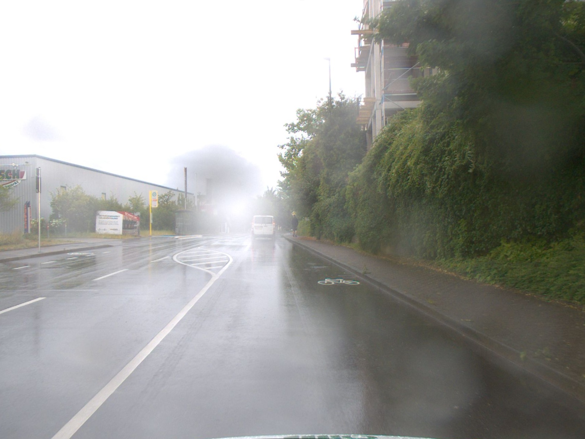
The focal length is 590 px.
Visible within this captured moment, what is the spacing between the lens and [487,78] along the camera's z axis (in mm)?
9983

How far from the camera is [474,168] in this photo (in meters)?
12.2

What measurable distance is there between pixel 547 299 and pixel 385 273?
536 centimetres

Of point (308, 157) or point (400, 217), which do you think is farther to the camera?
point (308, 157)

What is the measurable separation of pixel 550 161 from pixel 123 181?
2196 inches

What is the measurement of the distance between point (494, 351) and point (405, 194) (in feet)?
38.3

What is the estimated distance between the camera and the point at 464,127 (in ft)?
34.8

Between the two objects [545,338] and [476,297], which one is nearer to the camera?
[545,338]

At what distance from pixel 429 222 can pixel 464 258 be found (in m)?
2.60

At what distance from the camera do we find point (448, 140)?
13.7 m

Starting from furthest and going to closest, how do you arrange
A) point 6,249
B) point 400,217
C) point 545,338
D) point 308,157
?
1. point 308,157
2. point 6,249
3. point 400,217
4. point 545,338

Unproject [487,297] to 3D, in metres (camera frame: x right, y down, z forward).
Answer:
(3.33, 1.27, 10.04)

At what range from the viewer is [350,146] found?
3284cm

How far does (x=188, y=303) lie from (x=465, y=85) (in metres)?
5.92

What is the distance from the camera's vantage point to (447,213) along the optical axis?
1492 centimetres

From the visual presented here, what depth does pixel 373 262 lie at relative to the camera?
1794 centimetres

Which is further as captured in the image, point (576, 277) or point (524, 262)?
point (524, 262)

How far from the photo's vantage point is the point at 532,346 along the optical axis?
6.33m

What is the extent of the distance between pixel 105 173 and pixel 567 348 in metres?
56.2

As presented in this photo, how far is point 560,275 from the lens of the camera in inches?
371

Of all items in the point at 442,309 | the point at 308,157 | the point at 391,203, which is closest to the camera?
the point at 442,309

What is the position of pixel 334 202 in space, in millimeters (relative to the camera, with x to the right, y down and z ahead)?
(2273, -899, 32013)

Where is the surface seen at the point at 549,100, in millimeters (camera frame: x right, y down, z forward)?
(3975, -1764, 9080)
